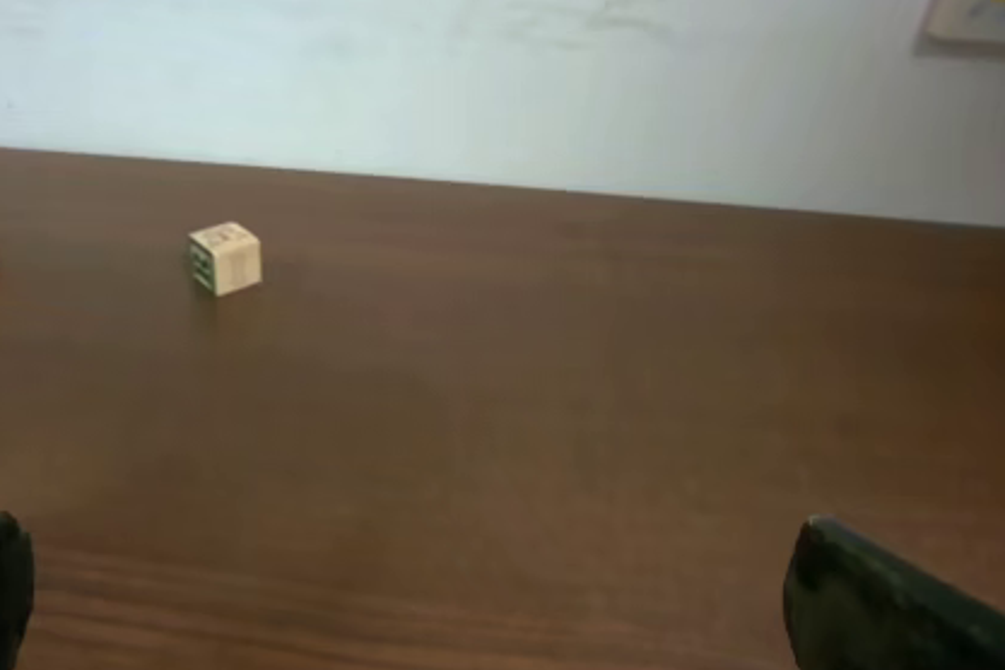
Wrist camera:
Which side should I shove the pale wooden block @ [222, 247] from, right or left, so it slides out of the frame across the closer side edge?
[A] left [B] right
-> B
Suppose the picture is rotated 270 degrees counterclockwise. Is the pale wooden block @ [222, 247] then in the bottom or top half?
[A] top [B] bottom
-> A
